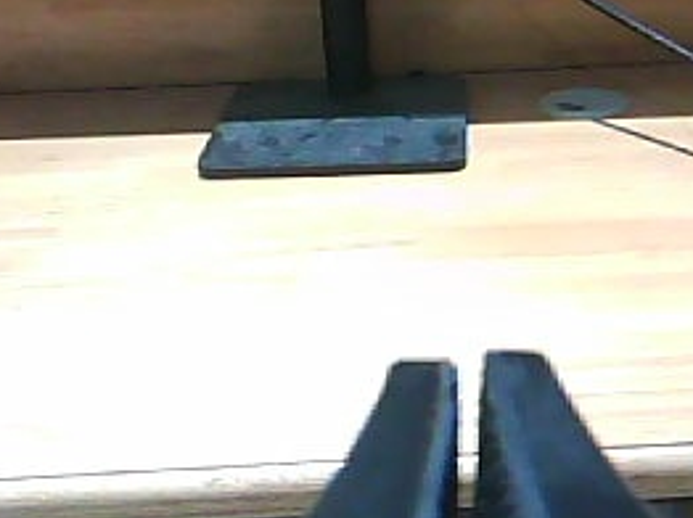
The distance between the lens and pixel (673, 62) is 38.9 in.
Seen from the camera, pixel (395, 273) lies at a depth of 27.3 in.
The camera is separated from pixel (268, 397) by 23.4 in.
